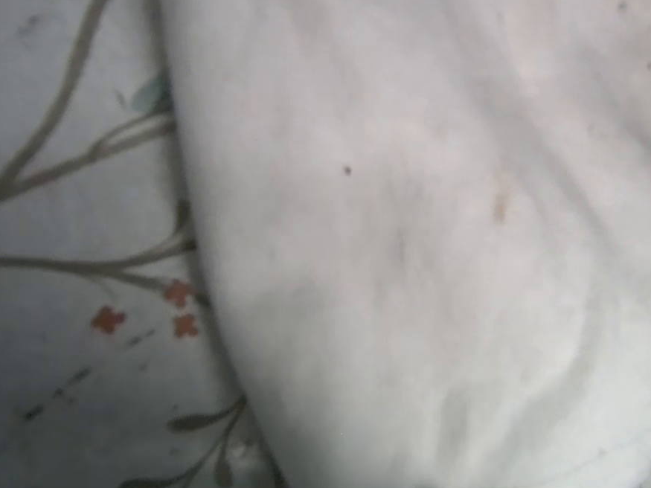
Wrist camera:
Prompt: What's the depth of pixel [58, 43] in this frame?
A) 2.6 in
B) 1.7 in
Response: A

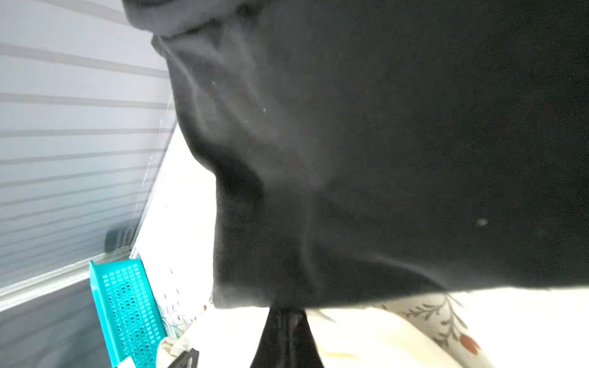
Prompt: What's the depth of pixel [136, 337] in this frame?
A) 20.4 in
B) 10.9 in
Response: A

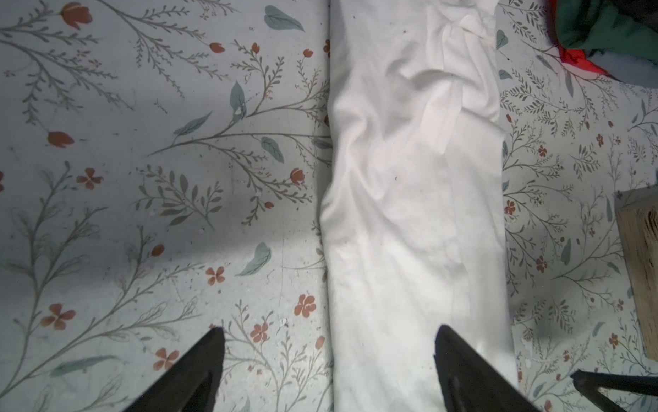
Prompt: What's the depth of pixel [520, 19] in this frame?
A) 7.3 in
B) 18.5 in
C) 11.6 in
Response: C

